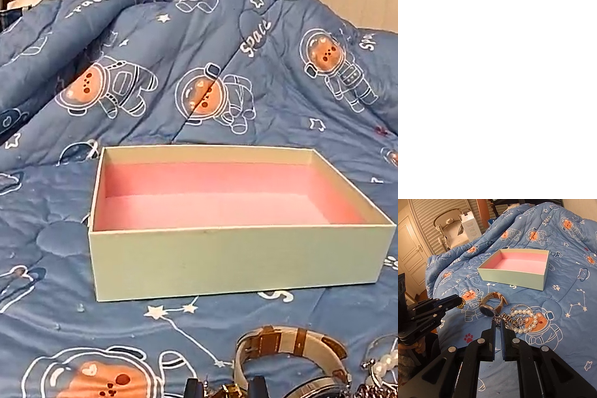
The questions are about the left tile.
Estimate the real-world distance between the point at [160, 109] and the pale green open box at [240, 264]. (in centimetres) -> Somewhere around 28.7 cm.
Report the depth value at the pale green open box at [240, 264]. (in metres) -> Depth: 0.241 m.
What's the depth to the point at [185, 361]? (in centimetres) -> Approximately 19.4 cm.
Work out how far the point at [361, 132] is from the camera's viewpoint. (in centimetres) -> Depth: 55.1 cm.
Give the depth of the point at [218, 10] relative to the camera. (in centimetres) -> It's roughly 48.3 cm from the lens.
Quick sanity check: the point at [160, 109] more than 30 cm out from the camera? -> yes
